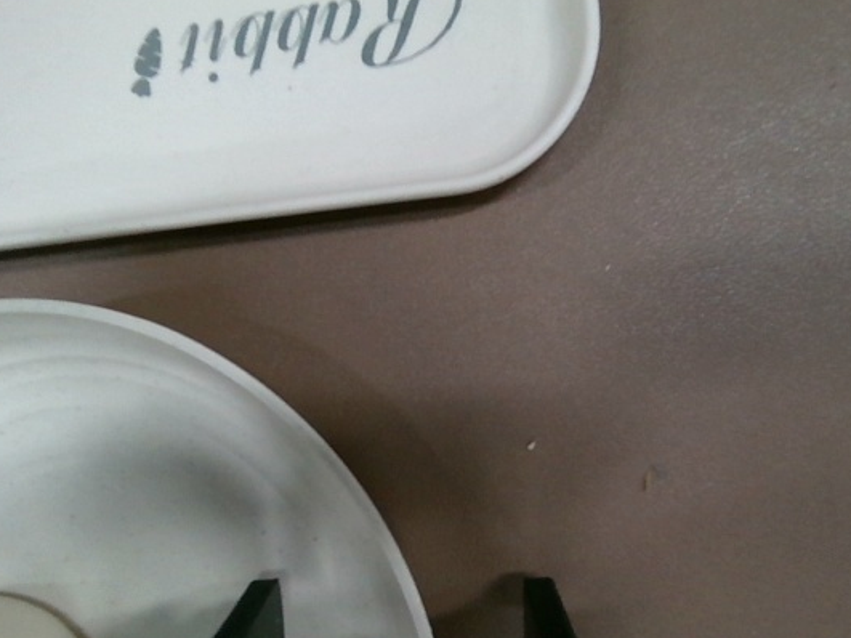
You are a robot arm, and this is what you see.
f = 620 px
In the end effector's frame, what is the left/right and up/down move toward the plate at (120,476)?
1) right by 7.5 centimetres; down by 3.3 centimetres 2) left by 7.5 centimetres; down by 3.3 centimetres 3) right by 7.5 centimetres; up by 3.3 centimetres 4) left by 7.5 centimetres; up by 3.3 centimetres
4

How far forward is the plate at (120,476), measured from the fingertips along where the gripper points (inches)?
0.2 inches

